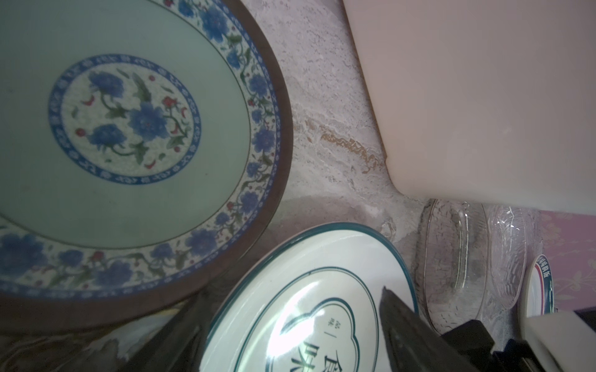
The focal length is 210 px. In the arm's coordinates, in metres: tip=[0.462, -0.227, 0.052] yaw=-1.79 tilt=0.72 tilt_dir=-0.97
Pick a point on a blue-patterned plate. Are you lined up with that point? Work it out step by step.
Blue-patterned plate: at (128, 128)
Going straight down, the gripper lands at: (271, 283)
Offset right in the picture: about -0.065 m
Offset up in the picture: about 0.074 m
Picture right, in the arm's axes = (cos(yaw), sin(yaw)) = (cos(-1.79), sin(-1.79)) = (-0.217, -0.976)
Picture up, in the arm's axes = (-sin(yaw), cos(yaw)) = (0.976, -0.217)
Move = offset right * picture right + offset up * picture up = -0.065 * (-0.217, -0.976) + 0.074 * (0.976, -0.217) = (0.086, 0.047) m
Goal = tip + move = (0.462, -0.227) + (0.086, 0.047) = (0.548, -0.180) m
Distance to move = sqrt(0.086^2 + 0.047^2) = 0.098 m
Lined up (within 0.02 m)? 0.098 >= 0.02, so no
